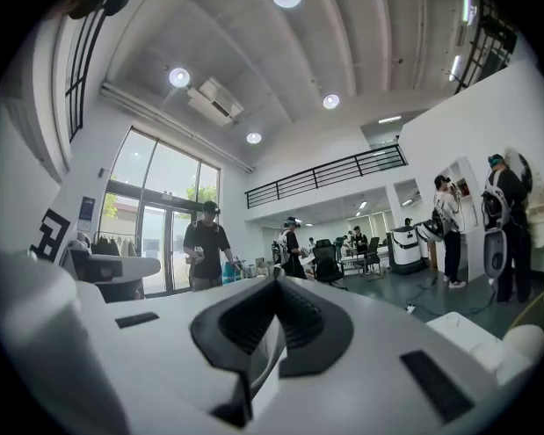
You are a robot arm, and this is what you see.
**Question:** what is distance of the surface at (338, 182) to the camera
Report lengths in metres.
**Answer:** 3.67

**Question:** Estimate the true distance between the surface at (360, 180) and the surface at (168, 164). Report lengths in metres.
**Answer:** 5.75

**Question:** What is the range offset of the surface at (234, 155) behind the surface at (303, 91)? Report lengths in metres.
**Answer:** 1.57

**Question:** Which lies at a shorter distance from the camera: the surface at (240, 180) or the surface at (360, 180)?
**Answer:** surface at (360, 180)

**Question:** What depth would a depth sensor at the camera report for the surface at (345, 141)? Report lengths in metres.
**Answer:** 3.75

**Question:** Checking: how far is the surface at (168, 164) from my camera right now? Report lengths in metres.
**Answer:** 3.29

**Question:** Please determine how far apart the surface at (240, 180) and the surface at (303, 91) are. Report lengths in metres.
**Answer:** 4.24

